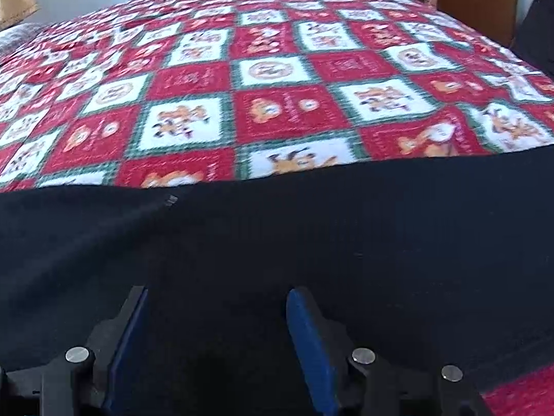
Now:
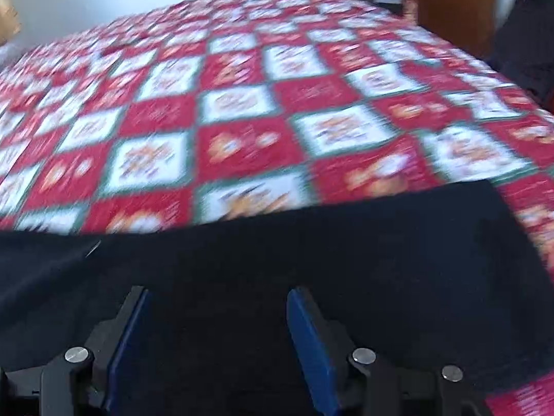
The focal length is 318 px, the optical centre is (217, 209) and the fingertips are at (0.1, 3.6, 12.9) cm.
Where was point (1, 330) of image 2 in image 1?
[13, 305]
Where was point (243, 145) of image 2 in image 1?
[284, 110]
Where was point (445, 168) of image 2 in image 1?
[493, 140]
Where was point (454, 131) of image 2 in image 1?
[494, 108]
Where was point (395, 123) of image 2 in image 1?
[436, 96]
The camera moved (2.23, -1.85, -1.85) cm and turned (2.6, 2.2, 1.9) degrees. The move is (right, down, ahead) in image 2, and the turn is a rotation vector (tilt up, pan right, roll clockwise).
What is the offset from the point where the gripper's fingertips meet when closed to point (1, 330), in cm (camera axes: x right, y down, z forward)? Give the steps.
In image 1: (13, 305)
Lens distortion: too large to triangulate
Depth by eye ≈ 16.6 cm
Right of the camera ≈ -14.6 cm
Down from the camera ≈ 8.1 cm
Offset = (right, down, depth) - fingertips = (-14.6, 8.1, 16.6) - (0.1, 3.6, 12.9) = (-14.7, 4.5, 3.7) cm
Is that point where the fingertips would close? no
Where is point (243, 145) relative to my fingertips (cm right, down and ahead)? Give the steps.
In image 1: (284, 110)
Lens distortion: too large to triangulate
Depth by eye ≈ 29.3 cm
Right of the camera = (x - centre x) × depth / focal length = (243 - 217) × 29.3 / 318 = 2.4 cm
Down from the camera = (y - centre y) × depth / focal length = (145 - 209) × 29.3 / 318 = -5.9 cm
Offset = (right, down, depth) - fingertips = (2.4, -5.9, 29.3) - (0.1, 3.6, 12.9) = (2.3, -9.5, 16.4) cm
Is that point where the fingertips would close? no
